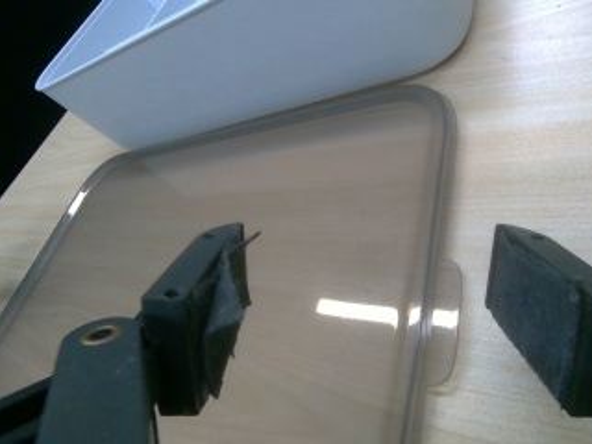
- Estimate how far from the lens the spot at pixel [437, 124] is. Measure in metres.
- Around 0.186 metres
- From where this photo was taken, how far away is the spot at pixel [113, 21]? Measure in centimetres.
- Around 34.8 centimetres
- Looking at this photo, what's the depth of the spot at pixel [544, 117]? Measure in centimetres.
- Around 15.7 centimetres
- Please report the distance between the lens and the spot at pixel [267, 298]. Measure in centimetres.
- Around 19.0 centimetres
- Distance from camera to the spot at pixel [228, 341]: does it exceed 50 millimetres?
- Yes
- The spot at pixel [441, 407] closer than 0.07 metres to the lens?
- No
